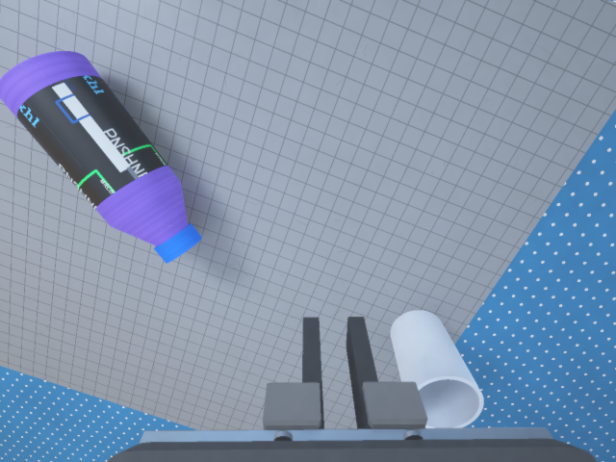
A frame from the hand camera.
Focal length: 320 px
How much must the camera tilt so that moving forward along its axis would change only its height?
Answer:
~21 degrees.
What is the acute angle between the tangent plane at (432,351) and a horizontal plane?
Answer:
~89 degrees.
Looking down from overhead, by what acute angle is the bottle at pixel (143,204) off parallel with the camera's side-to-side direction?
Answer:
~58 degrees.
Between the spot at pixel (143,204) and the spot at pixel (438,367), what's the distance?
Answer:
~20.9 centimetres.
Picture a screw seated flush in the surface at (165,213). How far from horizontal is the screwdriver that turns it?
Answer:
~36 degrees.
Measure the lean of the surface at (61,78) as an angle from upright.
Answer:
~43 degrees.
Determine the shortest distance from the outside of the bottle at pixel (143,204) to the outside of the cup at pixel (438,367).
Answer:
~16.6 centimetres.
